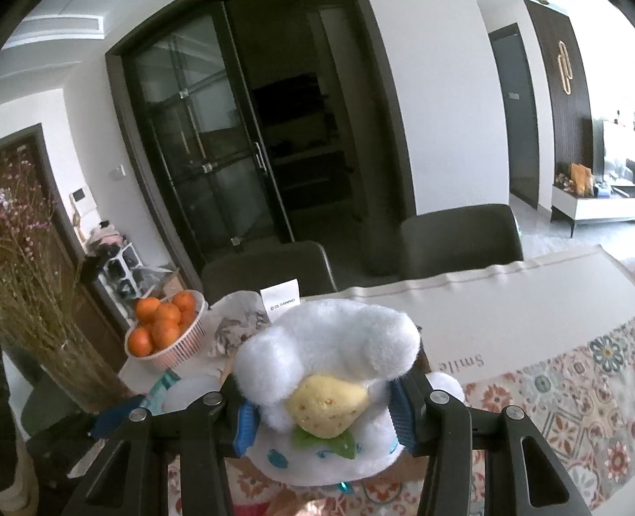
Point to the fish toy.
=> fish toy not found
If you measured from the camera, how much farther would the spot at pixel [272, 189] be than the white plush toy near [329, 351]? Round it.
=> 1.4 m
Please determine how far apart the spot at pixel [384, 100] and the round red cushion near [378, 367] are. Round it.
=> not found
